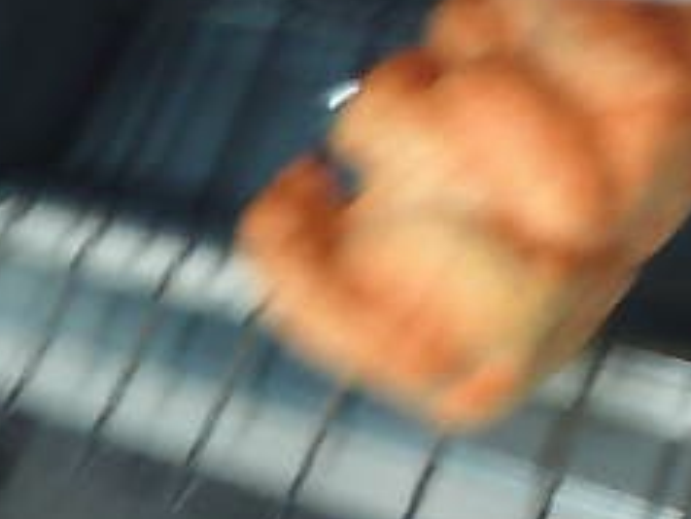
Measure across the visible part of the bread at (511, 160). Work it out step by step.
Physical span ≈ 5.4 cm
Endpoints: (396, 56), (634, 271)
Span in pixels = √((634 - 396)² + (271 - 56)²) = 321 px
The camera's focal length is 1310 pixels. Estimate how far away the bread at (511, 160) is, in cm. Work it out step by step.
Distance = focal length × physical span / span in pixels = 1310 × 5.4 / 321 = 22.0 cm
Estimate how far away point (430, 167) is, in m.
0.21
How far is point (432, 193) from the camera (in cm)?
21.1
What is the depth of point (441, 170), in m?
0.21
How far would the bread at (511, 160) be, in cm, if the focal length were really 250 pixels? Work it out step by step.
Distance = focal length × physical span / span in pixels = 250 × 5.4 / 321 = 4.2 cm
